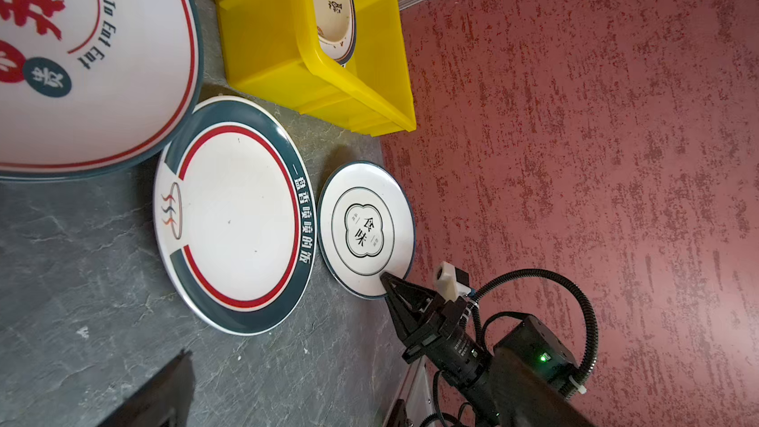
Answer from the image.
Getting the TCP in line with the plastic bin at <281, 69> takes 5 cm left and 6 cm up.
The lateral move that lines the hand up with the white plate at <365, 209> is 4 cm right.
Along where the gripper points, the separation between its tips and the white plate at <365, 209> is 34 cm.
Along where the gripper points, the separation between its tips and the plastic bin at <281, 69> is 20 cm.
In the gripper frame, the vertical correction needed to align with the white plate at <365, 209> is 13 cm down.
